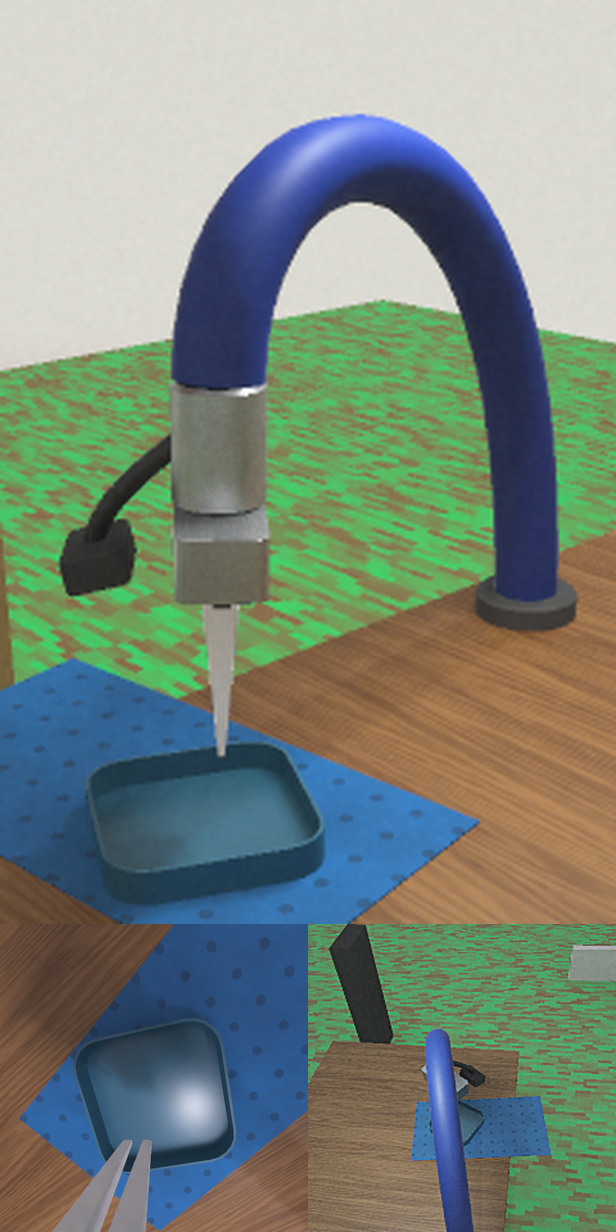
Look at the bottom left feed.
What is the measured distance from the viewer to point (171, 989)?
15.9 centimetres

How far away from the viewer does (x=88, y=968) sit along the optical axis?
16.9cm

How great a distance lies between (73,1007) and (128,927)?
0.091 meters

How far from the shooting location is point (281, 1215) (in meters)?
0.190

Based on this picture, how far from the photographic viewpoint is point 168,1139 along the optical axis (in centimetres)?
18.7

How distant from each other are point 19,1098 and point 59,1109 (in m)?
0.049

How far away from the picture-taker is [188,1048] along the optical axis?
0.164 metres

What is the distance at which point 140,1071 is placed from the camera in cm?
17.6

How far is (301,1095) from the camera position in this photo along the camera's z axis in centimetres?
15.8

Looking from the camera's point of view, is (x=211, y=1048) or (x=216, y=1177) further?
(x=216, y=1177)

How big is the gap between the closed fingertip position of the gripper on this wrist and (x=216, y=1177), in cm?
13.0

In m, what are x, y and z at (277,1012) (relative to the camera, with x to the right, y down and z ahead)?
(0.118, -0.063, 0.147)

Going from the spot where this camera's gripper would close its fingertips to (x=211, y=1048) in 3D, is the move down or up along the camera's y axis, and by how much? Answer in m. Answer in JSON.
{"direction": "up", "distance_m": 0.076}

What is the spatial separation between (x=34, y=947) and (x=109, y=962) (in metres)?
0.073

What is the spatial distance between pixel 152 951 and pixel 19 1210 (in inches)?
13.95

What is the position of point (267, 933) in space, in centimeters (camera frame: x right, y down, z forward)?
(10.1, -12.8, 13.7)

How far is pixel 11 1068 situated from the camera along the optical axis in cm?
20.3

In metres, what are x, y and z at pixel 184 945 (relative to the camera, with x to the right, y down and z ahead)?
(0.029, -0.121, 0.150)

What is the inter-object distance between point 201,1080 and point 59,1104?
160 mm

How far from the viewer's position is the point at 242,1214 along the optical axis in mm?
197

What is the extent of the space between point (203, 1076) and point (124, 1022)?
9.7 cm
